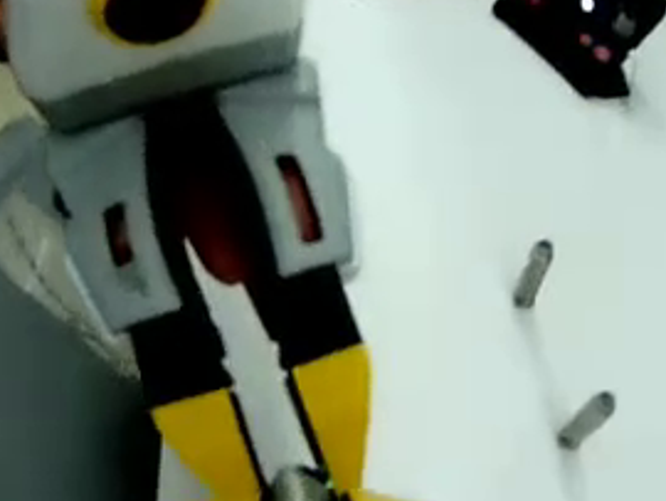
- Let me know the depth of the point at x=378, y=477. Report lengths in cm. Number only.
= 26.7
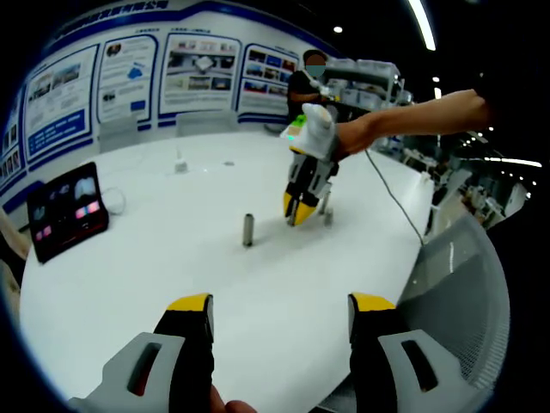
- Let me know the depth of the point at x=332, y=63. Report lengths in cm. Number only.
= 204.5
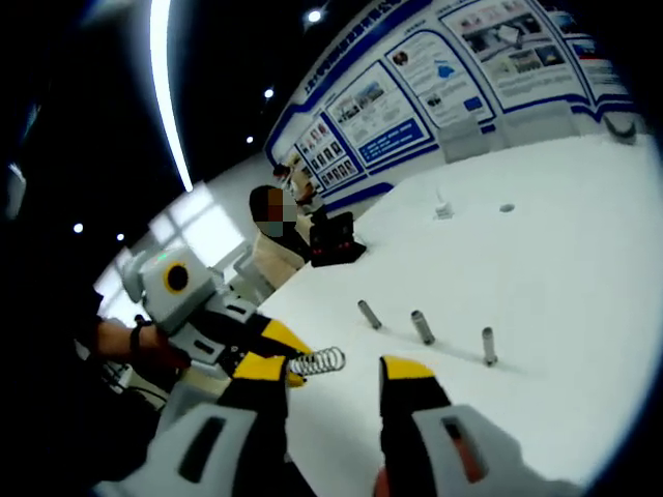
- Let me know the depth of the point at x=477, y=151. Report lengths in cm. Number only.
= 136.3
